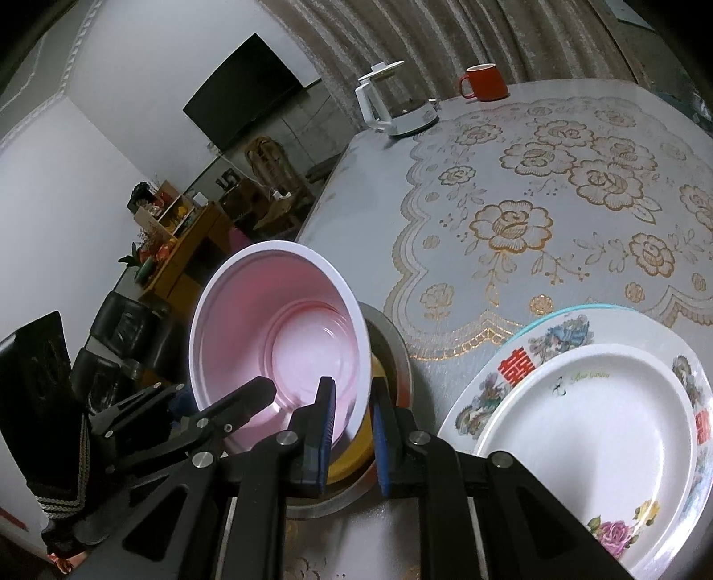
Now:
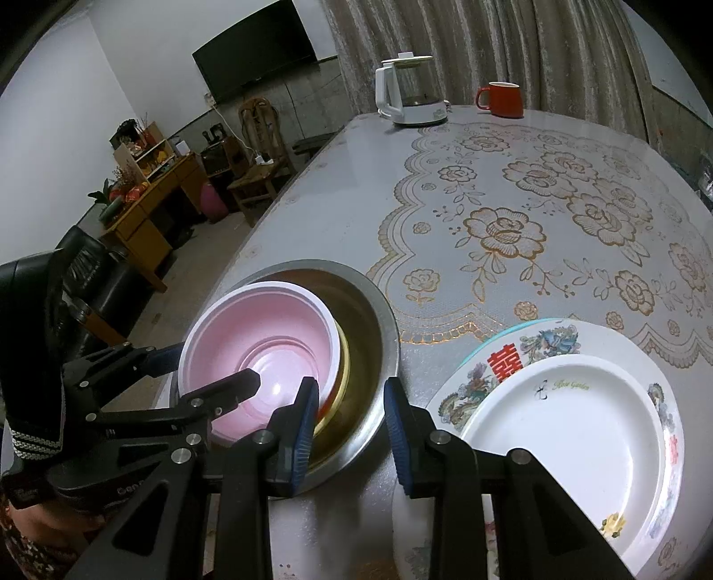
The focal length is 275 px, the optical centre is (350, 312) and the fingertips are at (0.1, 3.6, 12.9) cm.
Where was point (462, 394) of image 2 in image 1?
[476, 405]
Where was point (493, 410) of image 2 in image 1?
[508, 415]
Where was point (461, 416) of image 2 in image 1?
[478, 425]
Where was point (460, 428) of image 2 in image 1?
[477, 437]
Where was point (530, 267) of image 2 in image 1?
[540, 257]
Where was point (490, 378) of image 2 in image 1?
[503, 385]
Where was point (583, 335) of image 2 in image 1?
[594, 322]
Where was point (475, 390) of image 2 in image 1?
[489, 399]
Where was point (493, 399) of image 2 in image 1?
[508, 405]
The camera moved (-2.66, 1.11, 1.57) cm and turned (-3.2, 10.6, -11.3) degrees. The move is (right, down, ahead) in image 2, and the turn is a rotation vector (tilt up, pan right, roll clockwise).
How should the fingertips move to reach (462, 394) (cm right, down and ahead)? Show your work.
In image 1: (476, 405)
Lens distortion: large, but it mostly cancels out here
With the camera's turn undone = (476, 405) rotated by (3.2, -10.6, 11.3) degrees = (400, 400)
Shift in x = 400 - 462 = -62 px
Pixels from centre = 400 - 350 = 50 px
Depth = (focal length × move right - pixels from centre × move ahead) / shift = (275 × (-2.66) - 50 × 1.57) / (-62) = (-731.5 - 78.5) / (-62) = -810 / (-62) = 13.1 cm
Right of the camera ≈ 5.9 cm
Down from the camera ≈ 4.3 cm
From the fingertips = (right, down, depth) - fingertips = (5.9, 4.3, 13.1) - (0.1, 3.6, 12.9) = (5.8, 0.7, 0.2) cm
Between the fingers? no
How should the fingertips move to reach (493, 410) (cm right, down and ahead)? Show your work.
In image 1: (508, 415)
Lens distortion: large, but it mostly cancels out here
With the camera's turn undone = (508, 415) rotated by (3.2, -10.6, 11.3) degrees = (425, 412)
Shift in x = 425 - 493 = -68 px
Pixels from centre = 425 - 350 = 75 px
Depth = (focal length × move right - pixels from centre × move ahead) / shift = (275 × (-2.66) - 75 × 1.57) / (-68) = (-731.5 - 117.75) / (-68) = -849.25 / (-68) = 12.5 cm
Right of the camera ≈ 7.6 cm
Down from the camera ≈ 5.2 cm
From the fingertips = (right, down, depth) - fingertips = (7.6, 5.2, 12.5) - (0.1, 3.6, 12.9) = (7.5, 1.6, -0.4) cm
Between the fingers? no
